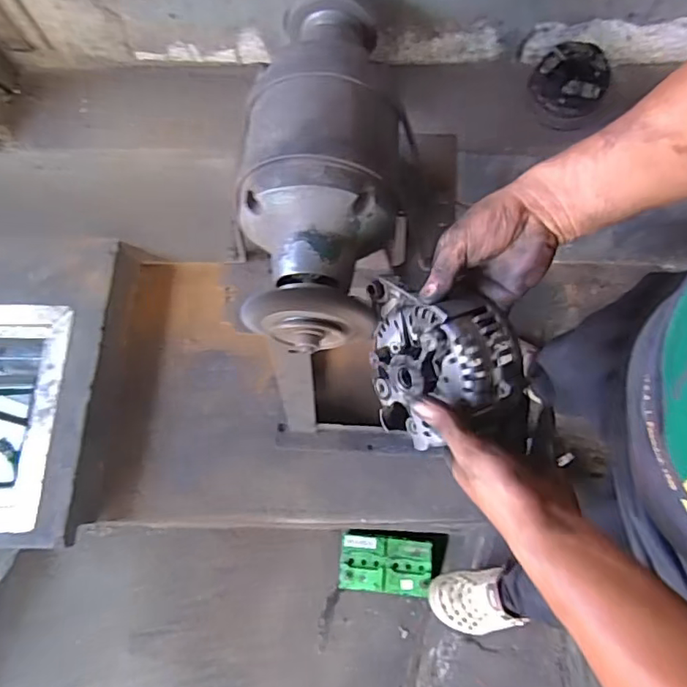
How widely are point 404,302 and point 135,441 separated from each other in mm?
1077

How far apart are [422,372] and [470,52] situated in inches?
32.71

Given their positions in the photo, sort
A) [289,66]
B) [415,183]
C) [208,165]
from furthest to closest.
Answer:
[208,165], [415,183], [289,66]

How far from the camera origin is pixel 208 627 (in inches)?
79.19

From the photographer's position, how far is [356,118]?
52.8cm

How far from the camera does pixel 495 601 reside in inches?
47.15

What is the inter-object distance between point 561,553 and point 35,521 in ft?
4.006

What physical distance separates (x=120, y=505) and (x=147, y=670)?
3.233ft

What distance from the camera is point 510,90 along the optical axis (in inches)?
41.38

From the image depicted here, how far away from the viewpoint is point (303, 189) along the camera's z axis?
503 mm

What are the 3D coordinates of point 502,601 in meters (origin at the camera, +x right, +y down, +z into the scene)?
(0.339, 0.539, 1.197)

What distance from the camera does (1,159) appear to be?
3.762 ft

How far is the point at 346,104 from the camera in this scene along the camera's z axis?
1.728 ft

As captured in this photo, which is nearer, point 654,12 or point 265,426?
point 654,12

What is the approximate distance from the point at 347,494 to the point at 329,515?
64 mm

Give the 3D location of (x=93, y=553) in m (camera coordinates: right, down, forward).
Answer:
(-0.871, 0.727, 2.018)

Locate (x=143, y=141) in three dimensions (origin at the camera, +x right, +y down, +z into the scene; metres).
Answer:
(-0.393, -0.404, 1.107)

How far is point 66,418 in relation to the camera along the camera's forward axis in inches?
53.17

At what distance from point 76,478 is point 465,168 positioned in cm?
110.7

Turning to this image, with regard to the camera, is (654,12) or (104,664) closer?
(654,12)

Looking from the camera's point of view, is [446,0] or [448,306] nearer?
[448,306]

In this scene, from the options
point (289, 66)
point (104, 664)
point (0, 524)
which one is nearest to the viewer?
point (289, 66)

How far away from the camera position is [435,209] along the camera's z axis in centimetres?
73.5
